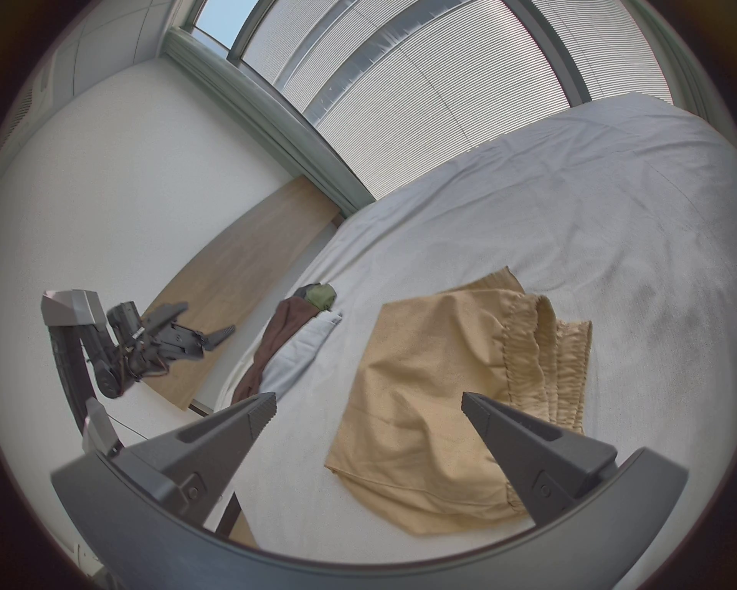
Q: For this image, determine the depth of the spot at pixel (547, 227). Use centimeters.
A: 22.2 cm
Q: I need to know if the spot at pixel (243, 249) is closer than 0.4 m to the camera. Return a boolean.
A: False
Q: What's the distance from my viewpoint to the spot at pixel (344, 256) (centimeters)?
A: 75.9 cm
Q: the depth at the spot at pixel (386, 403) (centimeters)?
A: 18.0 cm
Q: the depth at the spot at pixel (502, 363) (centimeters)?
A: 13.7 cm
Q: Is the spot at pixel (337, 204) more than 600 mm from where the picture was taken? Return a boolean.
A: True
